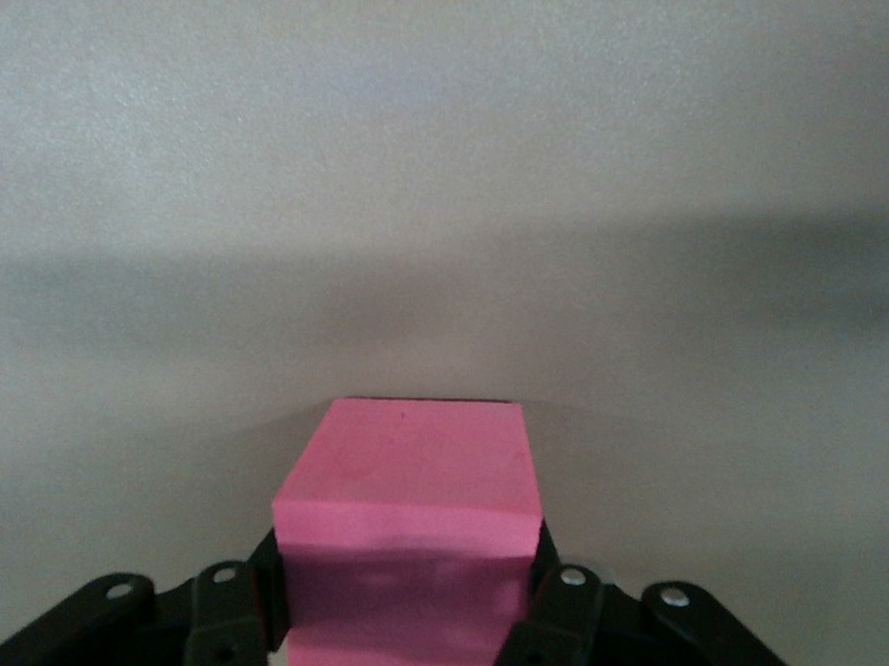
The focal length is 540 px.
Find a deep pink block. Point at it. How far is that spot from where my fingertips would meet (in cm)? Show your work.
Where the fingertips would meet: at (415, 542), depth ~ 16.4 cm
Deep pink block: at (409, 514), depth ~ 11.9 cm
Forward = object depth - fingertip depth = 11.9 - 16.4 = -4.5 cm
Right of the fingertips ~ 0.2 cm
Down from the fingertips ~ -2.3 cm
Distance = sqrt(forward**2 + right**2 + down**2) = sqrt((-4.5)**2 + 0.2**2 + (-2.3)**2) = 5.1 cm
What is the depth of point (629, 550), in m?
0.186
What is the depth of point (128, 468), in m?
0.181
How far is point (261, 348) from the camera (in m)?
0.170
